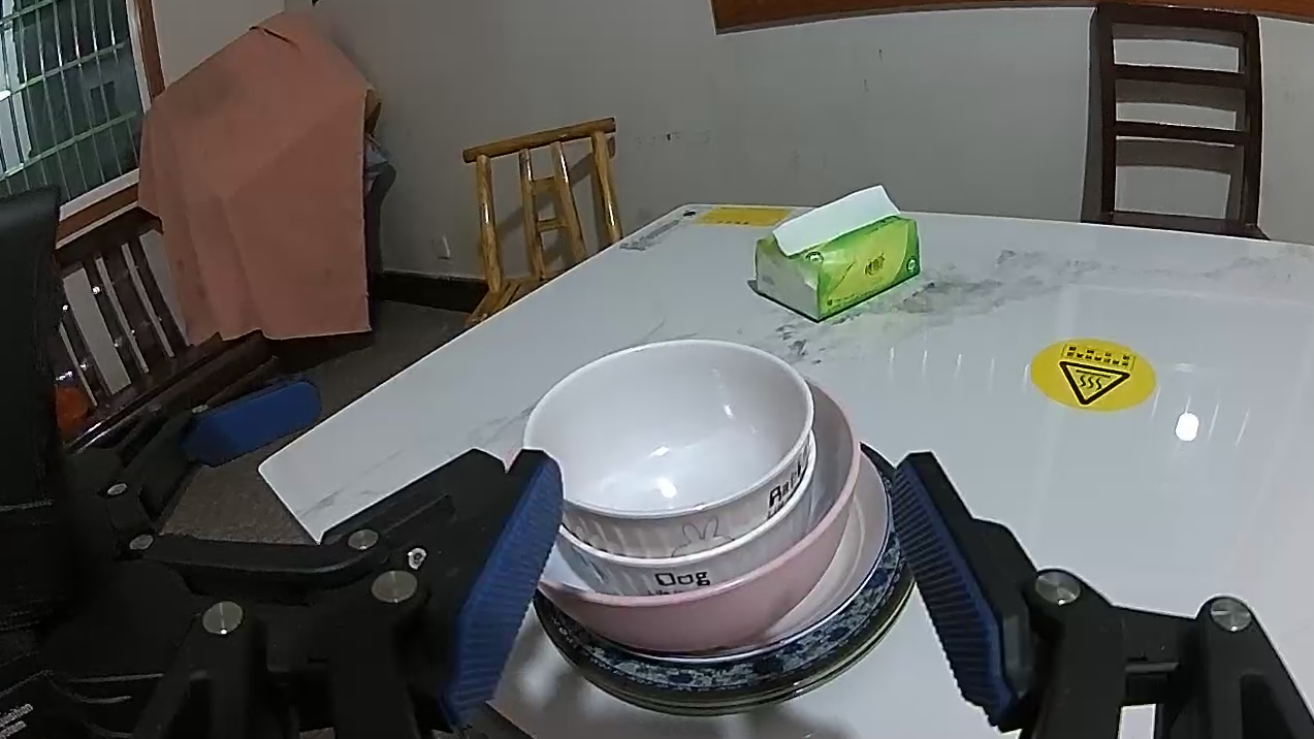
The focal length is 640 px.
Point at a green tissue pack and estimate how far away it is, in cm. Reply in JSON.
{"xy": [852, 248], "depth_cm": 56.1}
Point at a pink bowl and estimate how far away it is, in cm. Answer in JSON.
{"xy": [720, 615], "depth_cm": 20.9}
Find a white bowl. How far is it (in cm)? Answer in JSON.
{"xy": [680, 443], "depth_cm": 29.2}
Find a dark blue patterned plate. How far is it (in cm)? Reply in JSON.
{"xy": [709, 685], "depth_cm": 22.5}
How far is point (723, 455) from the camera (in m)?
0.284
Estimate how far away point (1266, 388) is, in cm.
33.4
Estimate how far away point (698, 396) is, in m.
0.294
